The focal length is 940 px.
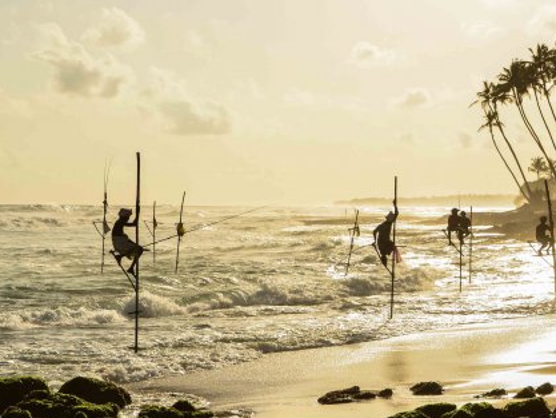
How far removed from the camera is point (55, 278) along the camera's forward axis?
146ft

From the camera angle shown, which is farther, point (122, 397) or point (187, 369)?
point (187, 369)

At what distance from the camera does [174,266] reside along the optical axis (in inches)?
2082

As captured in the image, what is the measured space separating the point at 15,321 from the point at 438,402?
741 inches

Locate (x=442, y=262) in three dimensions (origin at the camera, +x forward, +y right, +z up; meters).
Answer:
(56.44, 9.91, -3.22)

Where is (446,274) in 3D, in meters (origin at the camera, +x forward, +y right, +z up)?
(47.54, 8.56, -3.33)

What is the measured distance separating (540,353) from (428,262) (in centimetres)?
3649

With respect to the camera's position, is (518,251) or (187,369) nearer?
(187,369)

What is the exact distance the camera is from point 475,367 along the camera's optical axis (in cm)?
1917

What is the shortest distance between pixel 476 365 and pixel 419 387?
3.55m

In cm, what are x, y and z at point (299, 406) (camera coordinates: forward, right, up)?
(1595, 36, -337)

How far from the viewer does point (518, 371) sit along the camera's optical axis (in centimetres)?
1807

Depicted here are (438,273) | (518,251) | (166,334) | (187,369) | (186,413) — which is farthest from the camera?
(518,251)

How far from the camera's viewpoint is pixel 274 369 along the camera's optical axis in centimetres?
2062

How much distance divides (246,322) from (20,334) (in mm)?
6671

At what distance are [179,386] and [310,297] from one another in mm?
17462

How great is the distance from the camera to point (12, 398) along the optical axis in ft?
54.6

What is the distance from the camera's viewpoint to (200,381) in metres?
19.5

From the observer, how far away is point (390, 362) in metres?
20.7

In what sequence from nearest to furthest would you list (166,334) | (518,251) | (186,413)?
(186,413)
(166,334)
(518,251)

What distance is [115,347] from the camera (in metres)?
23.9

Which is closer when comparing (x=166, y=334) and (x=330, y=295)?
(x=166, y=334)

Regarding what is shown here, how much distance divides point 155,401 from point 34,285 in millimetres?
25668
